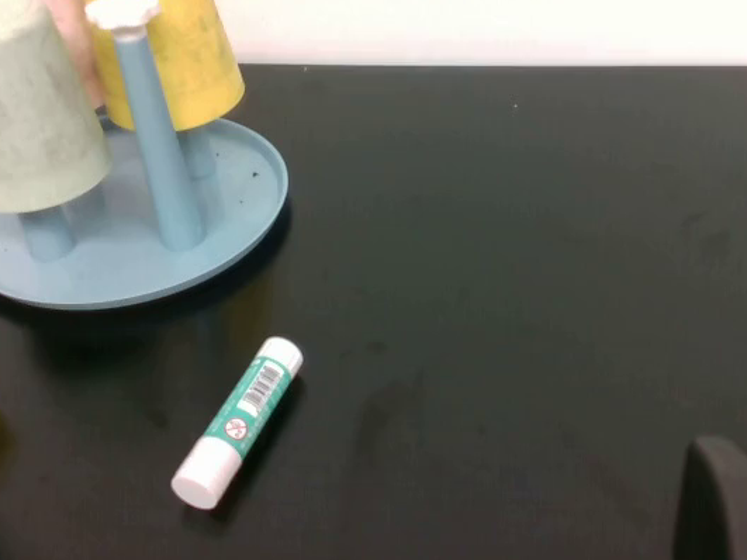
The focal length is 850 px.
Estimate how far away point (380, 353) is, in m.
0.374
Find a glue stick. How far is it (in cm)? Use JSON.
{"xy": [201, 480], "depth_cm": 30.6}
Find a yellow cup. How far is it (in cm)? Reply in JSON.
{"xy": [199, 69], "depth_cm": 39.3}
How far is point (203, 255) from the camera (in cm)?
41.7
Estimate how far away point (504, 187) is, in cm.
46.5
